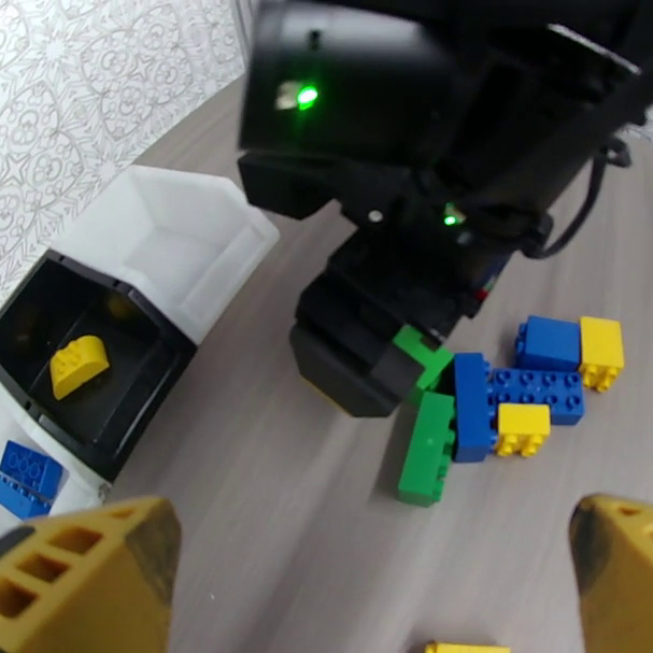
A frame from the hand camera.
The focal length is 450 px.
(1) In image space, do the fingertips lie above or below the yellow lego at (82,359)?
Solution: below
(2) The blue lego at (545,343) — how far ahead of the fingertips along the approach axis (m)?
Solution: 0.180 meters
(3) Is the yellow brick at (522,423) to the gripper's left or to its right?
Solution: right
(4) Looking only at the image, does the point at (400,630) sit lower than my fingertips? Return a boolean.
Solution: true
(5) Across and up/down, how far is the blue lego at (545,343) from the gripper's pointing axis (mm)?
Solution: 118 millimeters right; 62 millimeters down
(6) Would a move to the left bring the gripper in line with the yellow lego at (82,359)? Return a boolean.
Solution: true
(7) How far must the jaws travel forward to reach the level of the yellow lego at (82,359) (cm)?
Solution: 21.0 centimeters
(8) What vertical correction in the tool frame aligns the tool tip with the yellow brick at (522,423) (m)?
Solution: 0.087 meters down
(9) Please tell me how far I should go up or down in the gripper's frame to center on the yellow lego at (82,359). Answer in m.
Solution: 0.098 meters down
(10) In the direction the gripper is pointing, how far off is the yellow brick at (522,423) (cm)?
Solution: 13.2 centimeters
